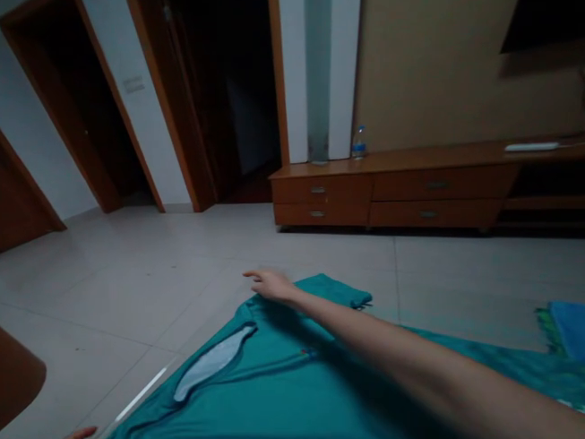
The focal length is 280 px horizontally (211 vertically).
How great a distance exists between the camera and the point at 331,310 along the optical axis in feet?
1.206

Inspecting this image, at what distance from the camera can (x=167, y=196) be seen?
98.57 inches

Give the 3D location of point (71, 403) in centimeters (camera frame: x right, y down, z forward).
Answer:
(-68.3, 77.9, 62.6)

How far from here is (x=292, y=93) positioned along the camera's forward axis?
181.4 centimetres

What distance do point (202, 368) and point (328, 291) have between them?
1.054 ft

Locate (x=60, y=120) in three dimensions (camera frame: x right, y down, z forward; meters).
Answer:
(-2.143, -1.276, 2.374)

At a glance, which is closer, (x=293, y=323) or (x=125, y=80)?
(x=293, y=323)

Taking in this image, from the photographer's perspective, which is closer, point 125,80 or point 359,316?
point 359,316

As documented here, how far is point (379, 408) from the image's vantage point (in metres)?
0.340

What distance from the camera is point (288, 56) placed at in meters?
1.721

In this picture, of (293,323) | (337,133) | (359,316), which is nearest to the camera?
(359,316)

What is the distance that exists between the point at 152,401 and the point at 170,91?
244.9 centimetres

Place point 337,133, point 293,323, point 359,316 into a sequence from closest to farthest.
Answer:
1. point 359,316
2. point 293,323
3. point 337,133

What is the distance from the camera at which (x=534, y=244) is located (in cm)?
167.1

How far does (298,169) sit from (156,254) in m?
1.229

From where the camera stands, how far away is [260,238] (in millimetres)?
1852

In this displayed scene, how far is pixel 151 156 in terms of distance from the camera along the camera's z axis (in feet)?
7.488

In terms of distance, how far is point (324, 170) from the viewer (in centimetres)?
193.1

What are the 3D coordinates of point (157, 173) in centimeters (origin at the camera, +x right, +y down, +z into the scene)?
(-117.8, -55.9, 237.9)

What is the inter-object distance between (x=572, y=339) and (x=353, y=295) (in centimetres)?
28.4

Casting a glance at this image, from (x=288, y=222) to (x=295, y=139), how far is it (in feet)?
2.253

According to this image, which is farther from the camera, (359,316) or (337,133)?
(337,133)

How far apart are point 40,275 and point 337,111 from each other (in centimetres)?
231.1
